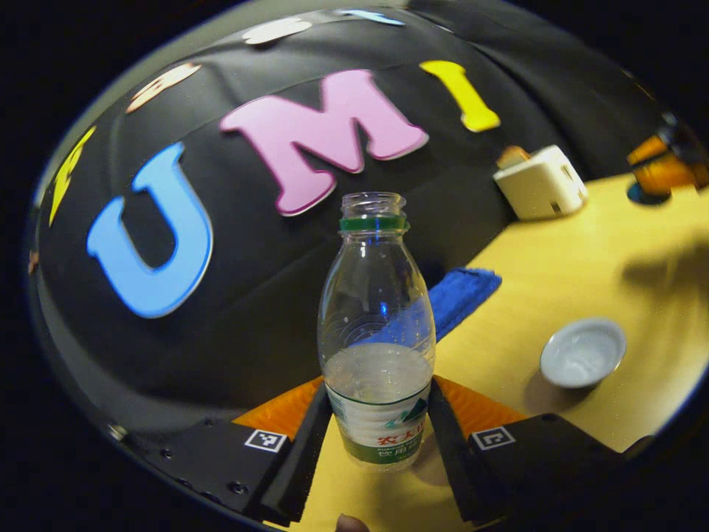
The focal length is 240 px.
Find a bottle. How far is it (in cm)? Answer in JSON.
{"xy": [376, 316], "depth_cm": 9.5}
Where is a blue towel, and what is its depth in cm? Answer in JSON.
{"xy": [468, 285], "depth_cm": 43.1}
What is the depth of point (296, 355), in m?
0.456
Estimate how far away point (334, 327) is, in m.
0.100
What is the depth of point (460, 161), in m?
0.487
